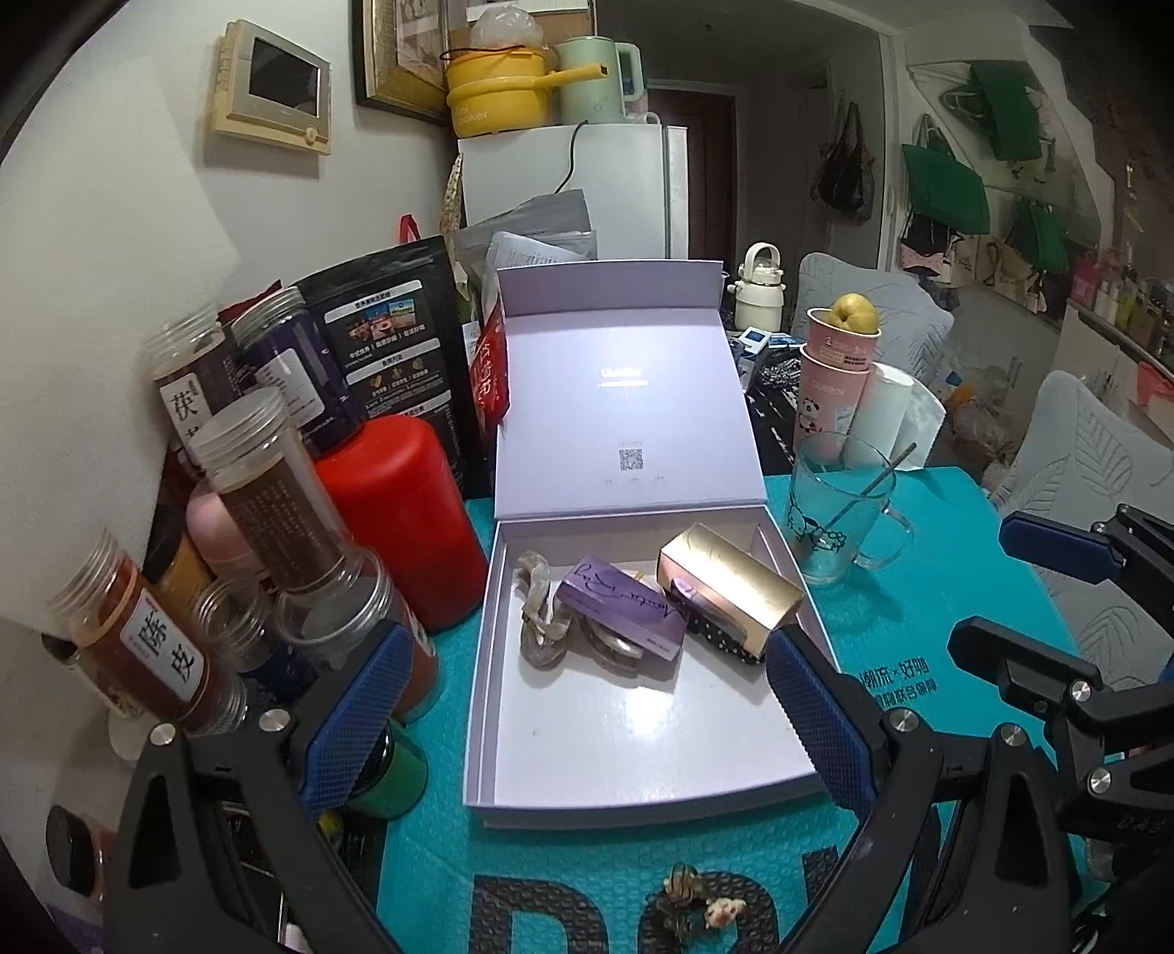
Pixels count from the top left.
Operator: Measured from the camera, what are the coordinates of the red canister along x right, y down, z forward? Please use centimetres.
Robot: (-12.1, -0.9, 26.1)
